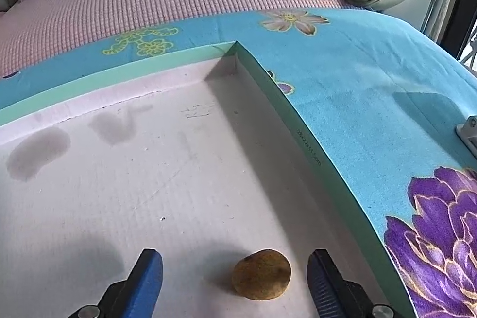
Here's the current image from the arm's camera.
Operator: Give your best guess for how wide the brown kiwi is.
(A) 14mm (B) 26mm
Robot: B
Operator: depth of the brown kiwi
(A) 168mm (B) 120mm
Robot: B
